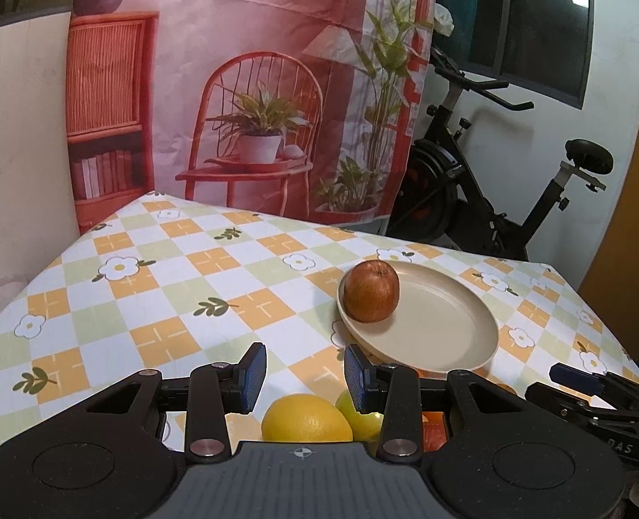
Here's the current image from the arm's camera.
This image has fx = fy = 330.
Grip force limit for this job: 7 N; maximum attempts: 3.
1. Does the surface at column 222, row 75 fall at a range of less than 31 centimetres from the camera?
No.
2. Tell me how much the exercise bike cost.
Can't tell from the photo
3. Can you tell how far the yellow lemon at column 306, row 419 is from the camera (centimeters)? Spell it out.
Eighteen centimetres.
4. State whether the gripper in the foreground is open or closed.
Open
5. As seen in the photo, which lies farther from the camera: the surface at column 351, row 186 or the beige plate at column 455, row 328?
The surface at column 351, row 186.
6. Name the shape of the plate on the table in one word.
Round
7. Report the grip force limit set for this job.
The grip force limit is 7 N.
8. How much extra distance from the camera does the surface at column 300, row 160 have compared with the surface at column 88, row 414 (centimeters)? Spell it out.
Ninety-seven centimetres.
